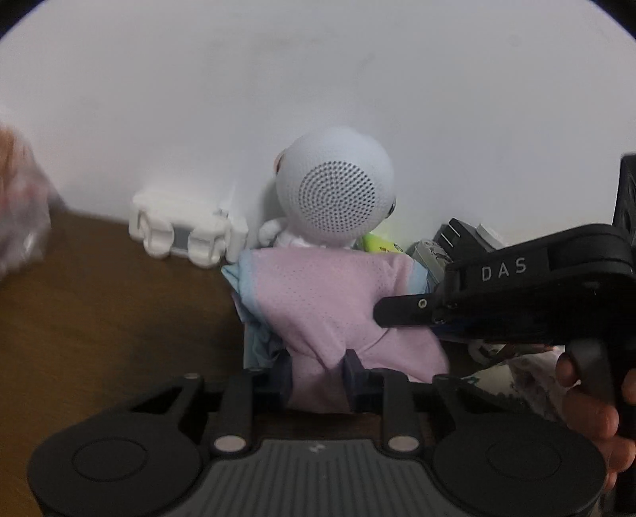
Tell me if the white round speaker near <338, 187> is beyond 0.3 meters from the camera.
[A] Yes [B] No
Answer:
B
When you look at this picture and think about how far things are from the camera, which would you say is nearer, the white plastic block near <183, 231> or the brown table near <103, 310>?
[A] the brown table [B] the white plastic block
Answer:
A
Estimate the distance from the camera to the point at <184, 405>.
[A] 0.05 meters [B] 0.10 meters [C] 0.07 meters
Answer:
C
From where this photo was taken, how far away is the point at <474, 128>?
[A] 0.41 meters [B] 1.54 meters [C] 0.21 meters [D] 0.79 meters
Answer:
C
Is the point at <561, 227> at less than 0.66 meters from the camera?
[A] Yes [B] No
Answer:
A
